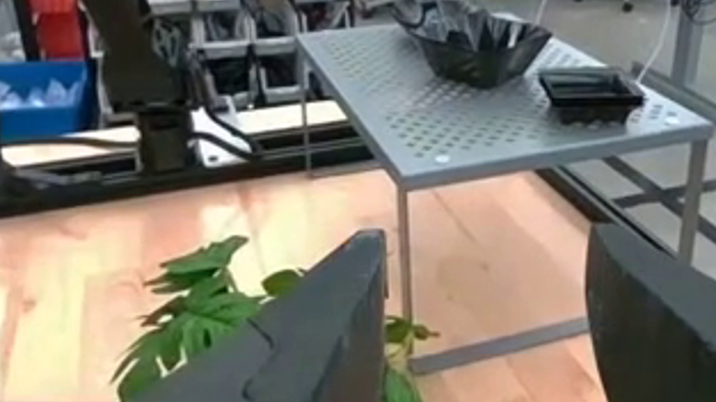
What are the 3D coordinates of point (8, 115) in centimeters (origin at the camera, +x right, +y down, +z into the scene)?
(-94.7, -23.7, 205.1)

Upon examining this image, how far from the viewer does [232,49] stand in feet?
7.543

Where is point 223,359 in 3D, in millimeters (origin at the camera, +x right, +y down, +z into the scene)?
(-12, 14, 69)

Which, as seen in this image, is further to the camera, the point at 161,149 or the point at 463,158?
the point at 161,149

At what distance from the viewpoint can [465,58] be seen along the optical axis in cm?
55.8

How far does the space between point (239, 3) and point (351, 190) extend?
1647 mm

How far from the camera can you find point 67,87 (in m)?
2.271

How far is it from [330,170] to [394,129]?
28.7cm

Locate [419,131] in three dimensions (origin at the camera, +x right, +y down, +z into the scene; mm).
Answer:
(43, -48, 501)

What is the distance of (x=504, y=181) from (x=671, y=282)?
0.681m

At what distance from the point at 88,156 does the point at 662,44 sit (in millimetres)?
3292

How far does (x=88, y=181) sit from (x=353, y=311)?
2.318 feet

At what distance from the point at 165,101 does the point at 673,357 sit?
687mm

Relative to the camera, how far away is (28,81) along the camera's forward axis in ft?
7.473

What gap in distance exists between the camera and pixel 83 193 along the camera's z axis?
73.6 centimetres

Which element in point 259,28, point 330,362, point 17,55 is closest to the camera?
point 330,362

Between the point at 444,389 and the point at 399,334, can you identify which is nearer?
the point at 399,334

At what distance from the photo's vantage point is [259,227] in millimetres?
696

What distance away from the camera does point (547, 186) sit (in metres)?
0.740

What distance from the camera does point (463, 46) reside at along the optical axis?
55.7cm

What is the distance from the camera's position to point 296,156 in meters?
0.786

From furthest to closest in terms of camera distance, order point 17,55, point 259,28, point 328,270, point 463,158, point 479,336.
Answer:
point 17,55
point 259,28
point 479,336
point 463,158
point 328,270

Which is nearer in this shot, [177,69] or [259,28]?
[177,69]
